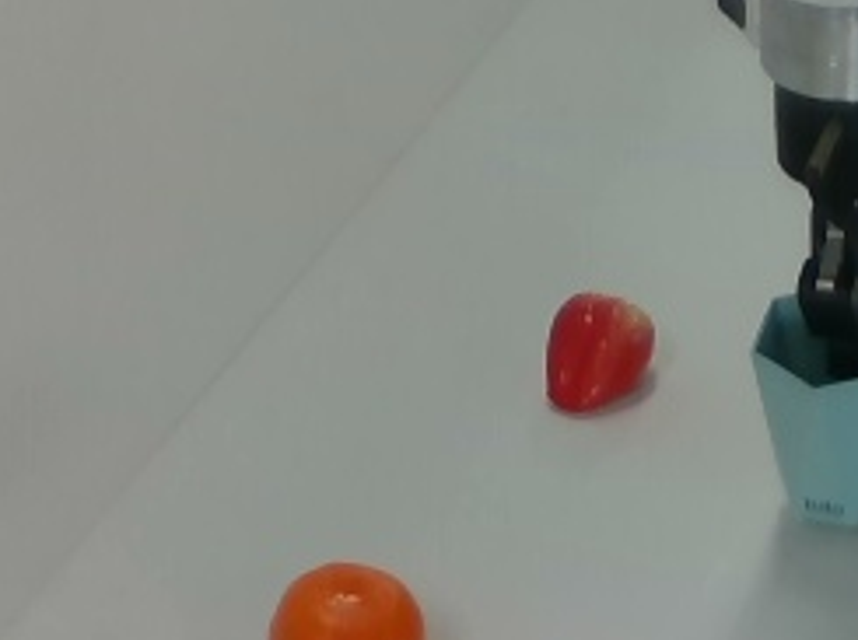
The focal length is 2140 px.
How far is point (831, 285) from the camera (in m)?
1.01
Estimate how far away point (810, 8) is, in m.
0.95
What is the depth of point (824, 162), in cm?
100.1
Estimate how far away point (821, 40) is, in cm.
95.5
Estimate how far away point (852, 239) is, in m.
1.02
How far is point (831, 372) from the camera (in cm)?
109.8
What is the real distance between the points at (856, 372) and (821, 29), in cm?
20.9
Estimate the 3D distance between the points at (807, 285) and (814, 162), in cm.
5.8
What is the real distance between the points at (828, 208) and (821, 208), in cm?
0.4
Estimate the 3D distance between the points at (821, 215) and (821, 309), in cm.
4.7
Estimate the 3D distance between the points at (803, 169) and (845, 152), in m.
0.03
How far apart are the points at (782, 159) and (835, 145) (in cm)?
3.7
